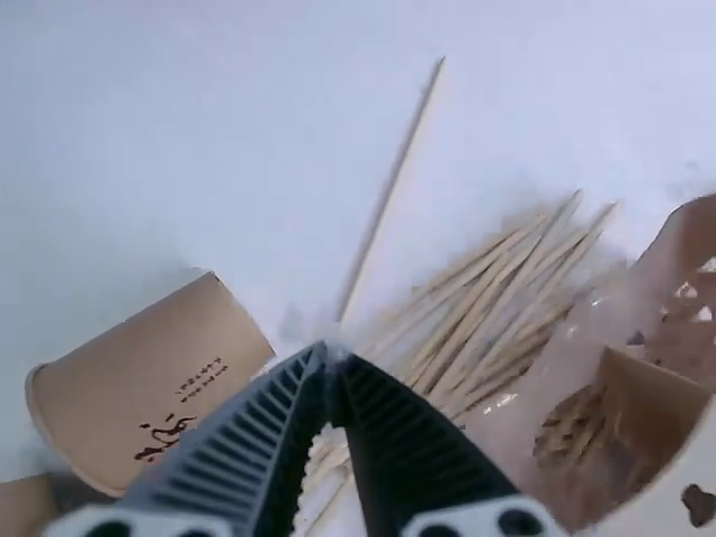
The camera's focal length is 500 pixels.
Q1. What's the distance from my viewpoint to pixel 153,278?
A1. 280mm

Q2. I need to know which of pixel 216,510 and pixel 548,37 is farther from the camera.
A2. Pixel 548,37

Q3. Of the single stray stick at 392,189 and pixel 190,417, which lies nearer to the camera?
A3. Pixel 190,417

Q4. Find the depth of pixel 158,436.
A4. 210mm

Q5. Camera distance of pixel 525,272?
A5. 262mm

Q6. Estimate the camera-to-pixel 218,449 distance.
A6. 92mm

